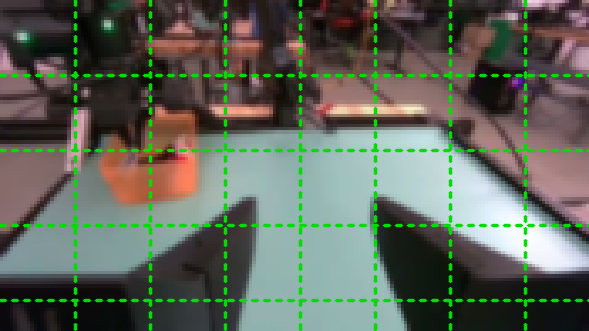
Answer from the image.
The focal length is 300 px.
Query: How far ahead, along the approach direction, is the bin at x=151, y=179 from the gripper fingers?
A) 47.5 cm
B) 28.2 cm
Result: B) 28.2 cm
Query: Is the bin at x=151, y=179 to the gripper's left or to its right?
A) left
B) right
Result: A) left
